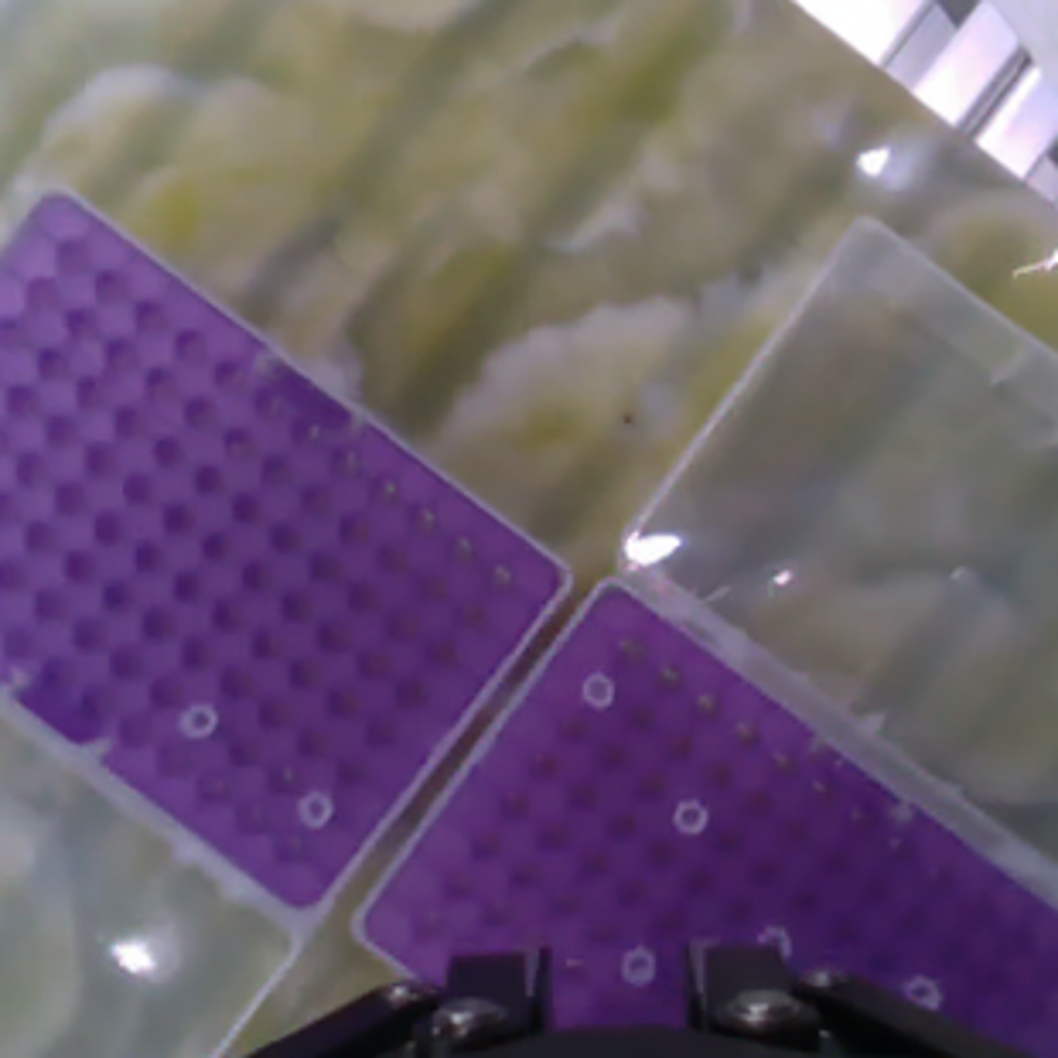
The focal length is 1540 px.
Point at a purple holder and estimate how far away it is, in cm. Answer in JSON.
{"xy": [151, 530], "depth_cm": 28.7}
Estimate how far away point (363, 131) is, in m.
0.33
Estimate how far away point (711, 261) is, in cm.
33.3
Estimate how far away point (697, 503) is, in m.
0.33
